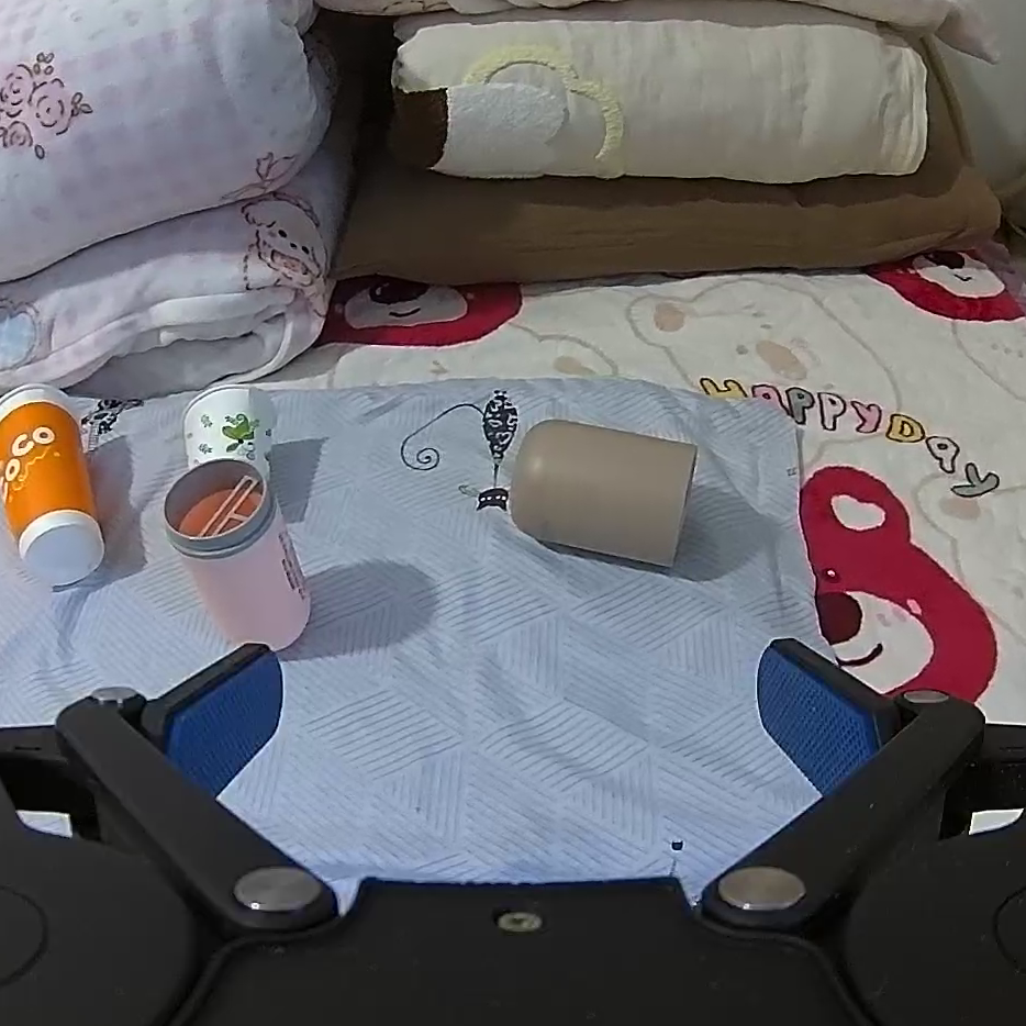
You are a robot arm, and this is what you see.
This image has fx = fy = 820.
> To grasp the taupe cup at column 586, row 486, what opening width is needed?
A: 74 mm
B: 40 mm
A: 74 mm
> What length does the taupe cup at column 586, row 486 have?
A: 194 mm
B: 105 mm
B: 105 mm
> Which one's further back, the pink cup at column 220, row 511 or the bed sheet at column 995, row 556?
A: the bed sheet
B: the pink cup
A: the bed sheet
